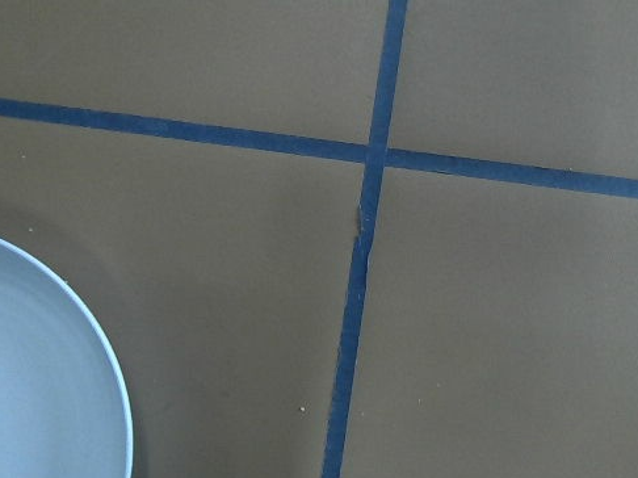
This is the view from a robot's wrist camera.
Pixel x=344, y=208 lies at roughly 32.9 cm from the camera.
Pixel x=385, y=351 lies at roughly 32.3 cm from the camera.
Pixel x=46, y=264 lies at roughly 34.2 cm from the camera.
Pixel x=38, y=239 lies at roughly 34.3 cm from the camera.
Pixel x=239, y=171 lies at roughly 33.6 cm from the camera.
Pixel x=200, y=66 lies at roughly 34.1 cm from the camera.
